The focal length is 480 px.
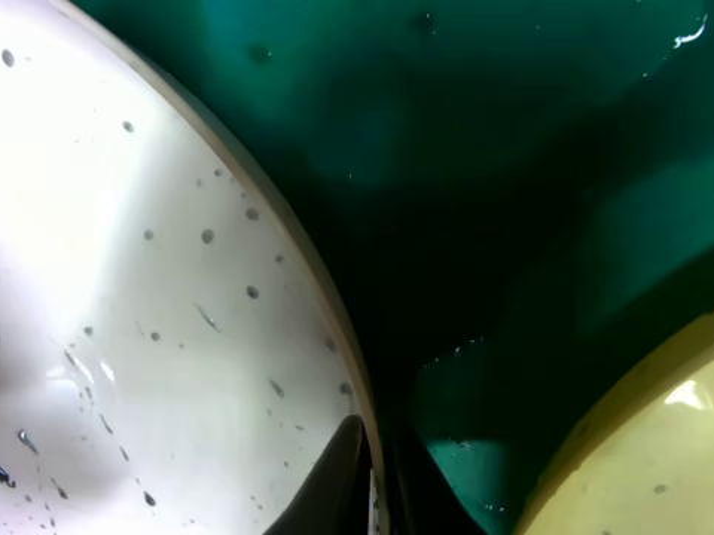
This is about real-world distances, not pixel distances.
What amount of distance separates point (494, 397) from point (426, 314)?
0.066 feet

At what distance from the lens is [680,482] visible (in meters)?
0.08

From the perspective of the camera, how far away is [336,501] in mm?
62

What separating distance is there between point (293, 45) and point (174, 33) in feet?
0.07

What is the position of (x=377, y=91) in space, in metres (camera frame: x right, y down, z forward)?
(0.003, -0.028, 0.077)

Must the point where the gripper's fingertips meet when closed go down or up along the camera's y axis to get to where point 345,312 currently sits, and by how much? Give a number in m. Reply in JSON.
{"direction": "up", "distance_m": 0.026}

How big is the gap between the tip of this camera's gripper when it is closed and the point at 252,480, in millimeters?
36

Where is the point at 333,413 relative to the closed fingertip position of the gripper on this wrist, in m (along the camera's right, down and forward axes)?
(-0.008, -0.005, 0.003)

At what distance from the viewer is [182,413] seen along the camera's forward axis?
0.371 ft

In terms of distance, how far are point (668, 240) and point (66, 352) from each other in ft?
0.42

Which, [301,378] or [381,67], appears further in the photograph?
[301,378]

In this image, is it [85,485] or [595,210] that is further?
[85,485]

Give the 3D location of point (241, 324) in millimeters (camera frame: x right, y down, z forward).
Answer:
(-23, 12, 99)

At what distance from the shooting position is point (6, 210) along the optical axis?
0.353 ft

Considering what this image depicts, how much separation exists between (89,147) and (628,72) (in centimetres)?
9.5

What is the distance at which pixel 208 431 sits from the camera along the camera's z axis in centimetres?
11.2

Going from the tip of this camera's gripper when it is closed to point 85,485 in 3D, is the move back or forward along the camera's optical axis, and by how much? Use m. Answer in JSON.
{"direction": "forward", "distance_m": 0.039}

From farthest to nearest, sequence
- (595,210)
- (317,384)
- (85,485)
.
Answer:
(85,485) > (317,384) > (595,210)

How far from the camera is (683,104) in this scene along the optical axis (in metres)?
0.07

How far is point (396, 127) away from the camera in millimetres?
78

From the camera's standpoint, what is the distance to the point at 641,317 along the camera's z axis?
3.00 inches

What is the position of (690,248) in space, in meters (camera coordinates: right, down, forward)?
(0.051, -0.003, 0.071)

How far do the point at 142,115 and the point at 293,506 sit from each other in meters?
0.07

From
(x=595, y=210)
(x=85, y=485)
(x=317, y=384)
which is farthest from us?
(x=85, y=485)

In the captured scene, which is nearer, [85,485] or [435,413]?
[435,413]

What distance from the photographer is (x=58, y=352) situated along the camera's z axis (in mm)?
119

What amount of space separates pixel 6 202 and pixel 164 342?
4.6 centimetres
